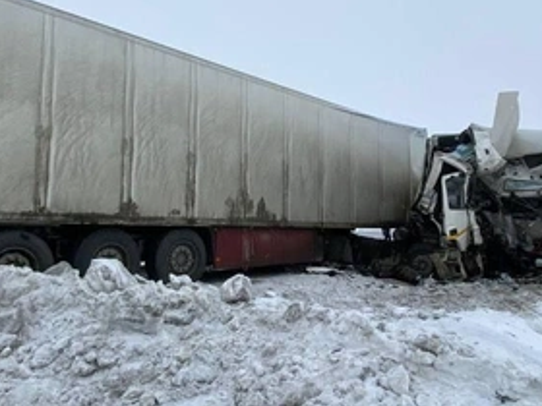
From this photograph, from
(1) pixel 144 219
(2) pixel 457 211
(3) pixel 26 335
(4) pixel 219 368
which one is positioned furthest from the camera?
(2) pixel 457 211

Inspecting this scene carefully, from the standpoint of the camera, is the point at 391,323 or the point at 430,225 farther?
the point at 430,225

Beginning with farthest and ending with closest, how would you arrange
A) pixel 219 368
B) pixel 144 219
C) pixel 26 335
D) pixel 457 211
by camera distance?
pixel 457 211 → pixel 144 219 → pixel 26 335 → pixel 219 368

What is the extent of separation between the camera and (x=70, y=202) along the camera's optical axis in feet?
23.3

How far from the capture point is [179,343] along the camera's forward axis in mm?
3939

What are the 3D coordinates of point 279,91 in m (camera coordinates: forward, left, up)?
(10.65, -0.20, 2.25)

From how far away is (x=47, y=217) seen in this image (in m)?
6.88

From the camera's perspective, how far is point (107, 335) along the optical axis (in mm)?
4074

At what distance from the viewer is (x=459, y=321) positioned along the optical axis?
4.86 meters

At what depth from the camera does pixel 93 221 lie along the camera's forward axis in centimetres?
737

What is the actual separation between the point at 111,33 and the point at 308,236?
19.5 ft

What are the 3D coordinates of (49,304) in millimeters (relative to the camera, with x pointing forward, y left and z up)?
(4529, 1847, -848)

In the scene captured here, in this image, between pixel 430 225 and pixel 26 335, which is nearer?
pixel 26 335

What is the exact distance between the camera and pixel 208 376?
344 cm

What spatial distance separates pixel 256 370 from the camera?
3.45 metres

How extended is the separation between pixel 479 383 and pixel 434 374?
29cm

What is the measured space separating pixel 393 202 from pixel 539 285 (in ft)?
16.1

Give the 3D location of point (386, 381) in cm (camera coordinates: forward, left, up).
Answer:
(343, -75, -115)

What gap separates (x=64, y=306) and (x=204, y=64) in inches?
219

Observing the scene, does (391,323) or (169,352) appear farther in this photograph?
(391,323)

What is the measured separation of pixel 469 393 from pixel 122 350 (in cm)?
235

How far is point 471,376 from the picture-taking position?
361 centimetres

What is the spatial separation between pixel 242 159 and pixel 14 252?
4.24 meters
